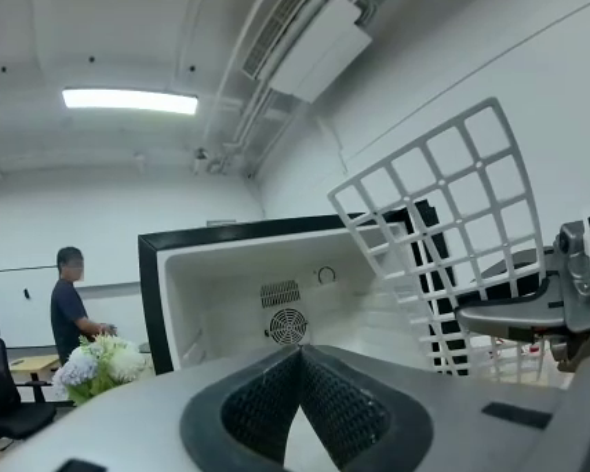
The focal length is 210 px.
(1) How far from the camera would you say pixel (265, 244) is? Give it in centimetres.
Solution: 26 cm
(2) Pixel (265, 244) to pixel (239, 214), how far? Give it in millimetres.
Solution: 3100 mm
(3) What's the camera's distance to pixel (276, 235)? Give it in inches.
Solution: 10 in
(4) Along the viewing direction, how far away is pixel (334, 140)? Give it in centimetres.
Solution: 204 cm
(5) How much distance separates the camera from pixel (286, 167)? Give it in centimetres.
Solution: 275 cm
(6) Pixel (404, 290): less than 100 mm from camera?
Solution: no
